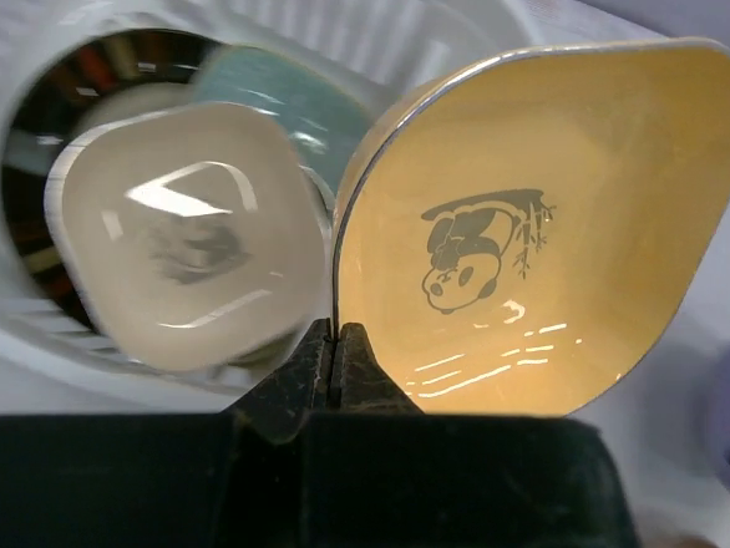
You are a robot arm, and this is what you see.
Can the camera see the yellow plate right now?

Yes

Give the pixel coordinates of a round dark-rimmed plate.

(44,137)

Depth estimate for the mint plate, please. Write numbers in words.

Thirty-five centimetres

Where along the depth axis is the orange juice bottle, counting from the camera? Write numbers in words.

Not in view

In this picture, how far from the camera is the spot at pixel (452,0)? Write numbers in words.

Thirty-four centimetres

